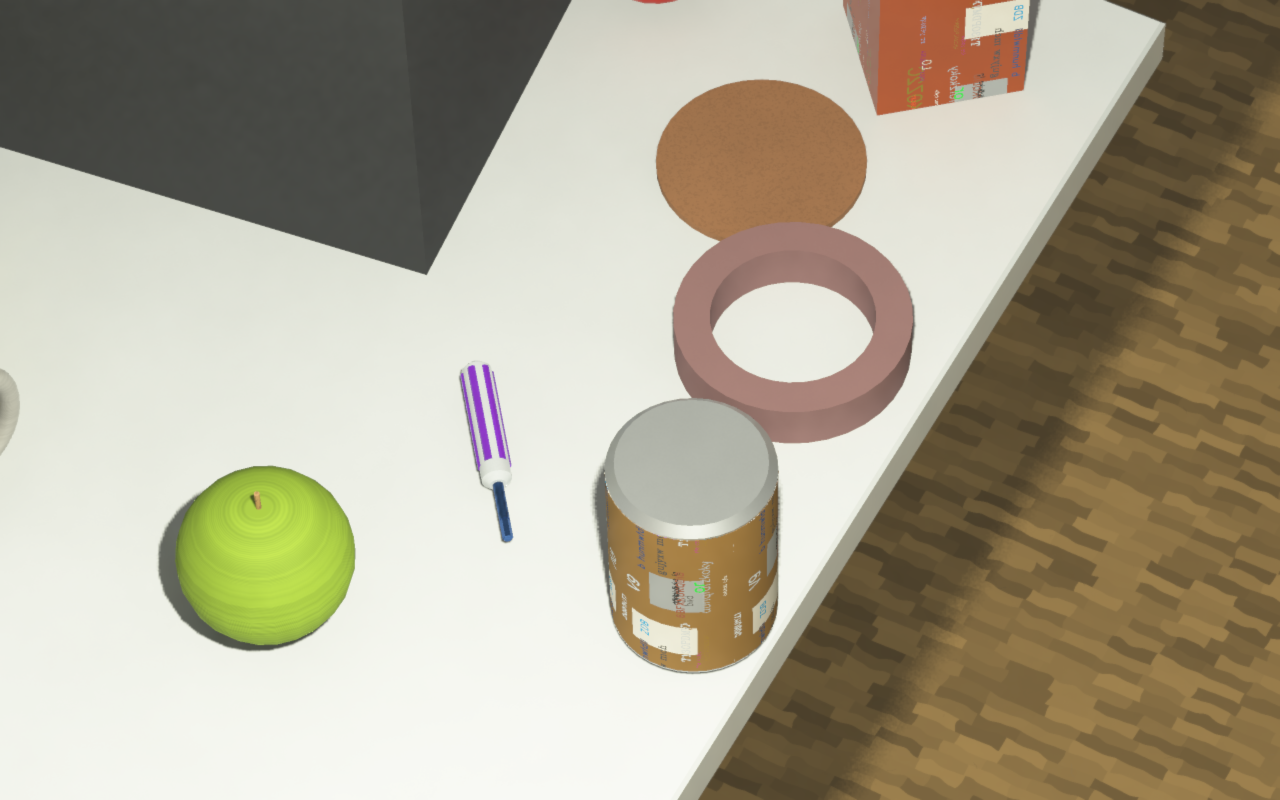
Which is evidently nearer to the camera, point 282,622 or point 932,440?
point 282,622

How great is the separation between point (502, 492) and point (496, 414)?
4.1cm

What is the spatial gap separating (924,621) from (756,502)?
1.196 metres

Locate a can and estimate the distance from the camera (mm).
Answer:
(692, 534), 2040 mm

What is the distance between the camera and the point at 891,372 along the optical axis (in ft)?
7.196

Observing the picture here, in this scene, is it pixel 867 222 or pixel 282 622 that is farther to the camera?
pixel 867 222

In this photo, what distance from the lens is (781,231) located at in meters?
2.242

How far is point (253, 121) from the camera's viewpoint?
2218 millimetres

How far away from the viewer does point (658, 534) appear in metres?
2.042

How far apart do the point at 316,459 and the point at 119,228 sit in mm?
167

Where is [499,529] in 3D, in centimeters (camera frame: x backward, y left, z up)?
(-217.4, 6.3, -5.8)

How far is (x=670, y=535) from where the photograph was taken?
80.34 inches

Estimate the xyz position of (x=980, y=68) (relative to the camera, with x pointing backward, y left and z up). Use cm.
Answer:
(-230.0, -16.1, 15.7)

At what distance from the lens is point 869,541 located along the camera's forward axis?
3.269 meters

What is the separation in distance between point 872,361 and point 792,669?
1.032 meters

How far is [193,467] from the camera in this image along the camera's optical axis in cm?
219.8

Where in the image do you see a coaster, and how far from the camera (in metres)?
(760, 158), 2.294 metres

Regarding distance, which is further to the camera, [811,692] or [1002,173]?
[811,692]

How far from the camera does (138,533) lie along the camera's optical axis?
217.7 cm
